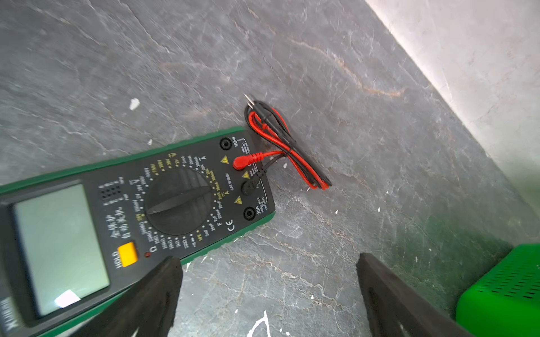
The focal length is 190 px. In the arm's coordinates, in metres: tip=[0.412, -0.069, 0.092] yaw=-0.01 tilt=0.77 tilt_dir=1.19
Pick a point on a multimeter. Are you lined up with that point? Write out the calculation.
Multimeter: at (92, 222)
Spot straight below the gripper: (240, 243)
Error right in the picture ≈ -0.098 m
Error up in the picture ≈ 0.019 m
Picture right, in the arm's axes = (cos(yaw), sin(yaw)) = (cos(-0.01), sin(-0.01)) = (1.000, -0.010)
Picture up, in the arm's axes = (-sin(yaw), cos(yaw)) = (0.010, 1.000)
Move = error right × picture right + error up × picture up = -0.098 × (1.000, -0.010) + 0.019 × (0.010, 1.000) = (-0.098, 0.020) m
Target = tip + move = (0.412, -0.069) + (-0.098, 0.020) = (0.314, -0.049) m
Length of the move = √((-0.098)² + 0.020²) = 0.100 m
Lined up (within 0.02 m)? 0.100 ≥ 0.02, so no
